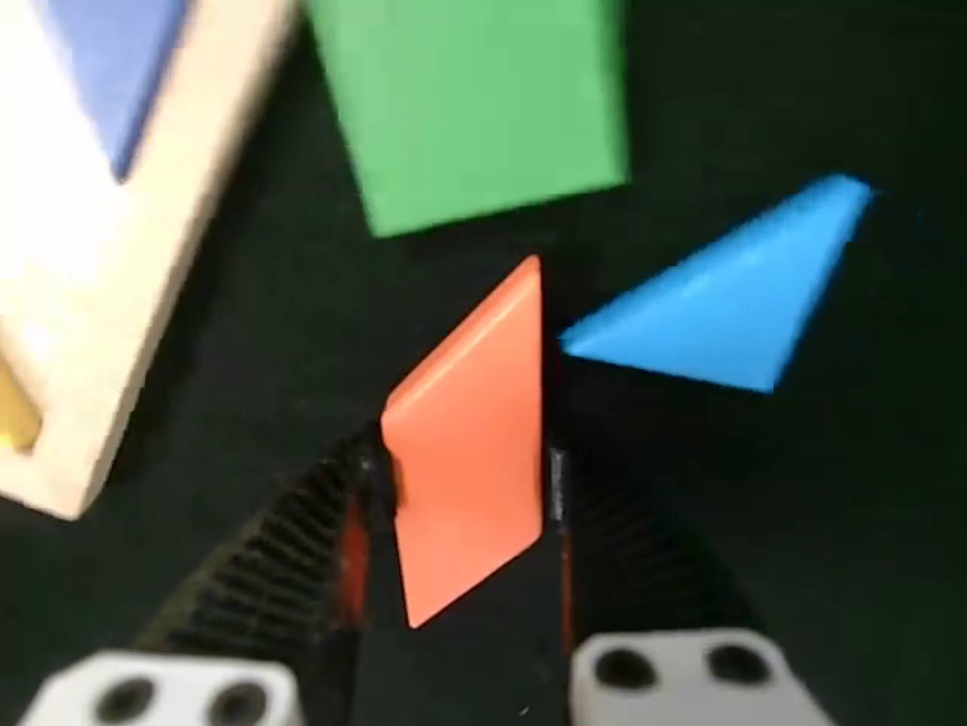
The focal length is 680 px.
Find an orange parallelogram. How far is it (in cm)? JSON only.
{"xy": [461, 422], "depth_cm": 11.2}
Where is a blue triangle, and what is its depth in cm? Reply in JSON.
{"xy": [722, 316], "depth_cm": 10.3}
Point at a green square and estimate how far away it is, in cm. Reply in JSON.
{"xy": [481, 106], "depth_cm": 8.9}
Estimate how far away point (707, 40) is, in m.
0.094
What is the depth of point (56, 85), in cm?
9.5
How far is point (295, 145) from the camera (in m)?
0.101
